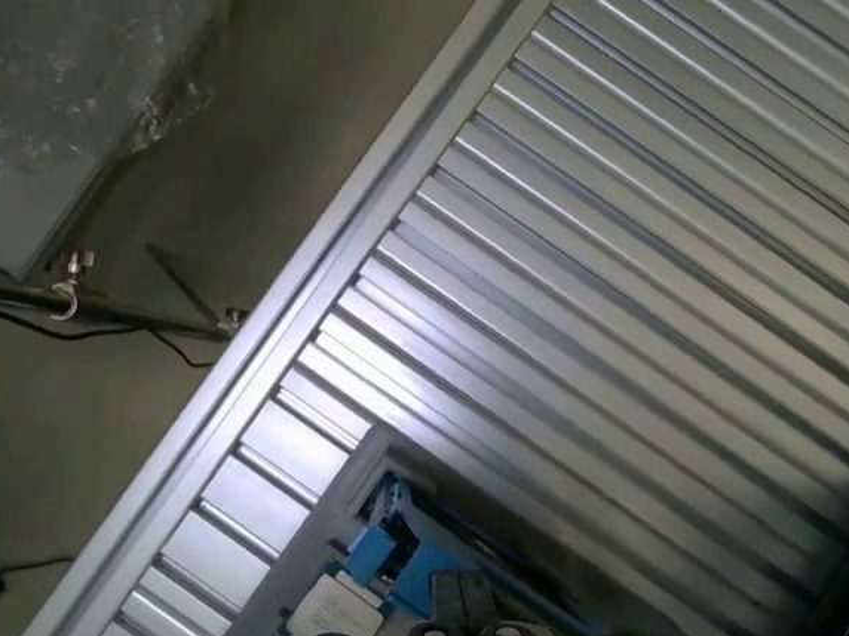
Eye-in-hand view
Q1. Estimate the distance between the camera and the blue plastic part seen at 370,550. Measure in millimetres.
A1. 175 millimeters

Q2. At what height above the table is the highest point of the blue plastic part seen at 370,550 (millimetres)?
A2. 164 millimeters

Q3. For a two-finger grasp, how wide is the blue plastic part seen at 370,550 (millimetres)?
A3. 16 millimeters

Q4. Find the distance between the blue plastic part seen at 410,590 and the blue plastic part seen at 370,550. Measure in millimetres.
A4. 17 millimeters

